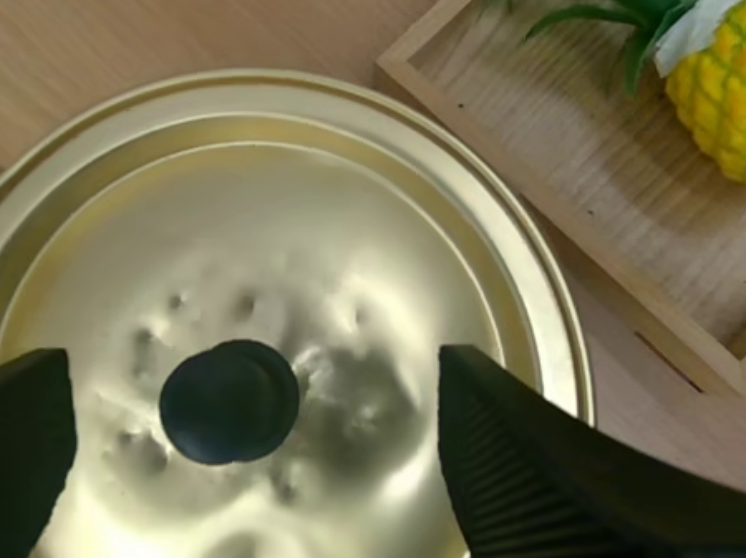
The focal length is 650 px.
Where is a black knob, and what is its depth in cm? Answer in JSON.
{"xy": [227, 399], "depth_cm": 12.9}
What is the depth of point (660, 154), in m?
0.229
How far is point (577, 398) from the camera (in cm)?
15.5
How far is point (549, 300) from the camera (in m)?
0.159
